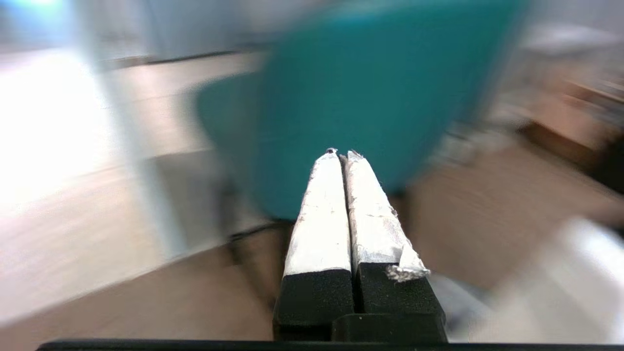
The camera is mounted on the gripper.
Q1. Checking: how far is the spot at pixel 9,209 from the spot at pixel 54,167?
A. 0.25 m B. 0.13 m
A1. A.

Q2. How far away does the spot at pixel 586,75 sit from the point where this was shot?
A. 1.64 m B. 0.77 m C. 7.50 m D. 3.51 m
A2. A.

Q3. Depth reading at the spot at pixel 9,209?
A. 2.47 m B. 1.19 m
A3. B.

